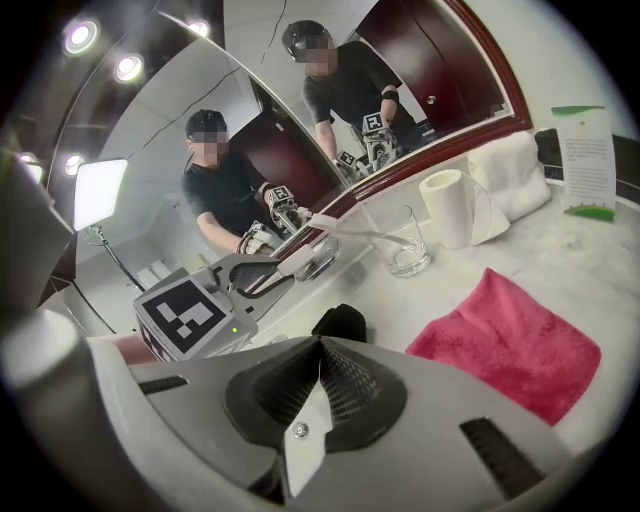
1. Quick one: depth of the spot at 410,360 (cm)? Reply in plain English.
Relative to the camera, the spot at 410,360 sits at a depth of 6.3cm.
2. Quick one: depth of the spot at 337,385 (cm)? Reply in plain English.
Relative to the camera, the spot at 337,385 sits at a depth of 7.7cm.
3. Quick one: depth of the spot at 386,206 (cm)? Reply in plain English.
Relative to the camera, the spot at 386,206 sits at a depth of 28.2cm.
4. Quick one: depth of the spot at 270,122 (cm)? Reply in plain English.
Relative to the camera, the spot at 270,122 sits at a depth of 22.3cm.
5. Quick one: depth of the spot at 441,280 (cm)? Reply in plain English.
Relative to the camera, the spot at 441,280 sits at a depth of 17.5cm.
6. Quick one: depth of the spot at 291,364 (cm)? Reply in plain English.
Relative to the camera, the spot at 291,364 sits at a depth of 6.9cm.
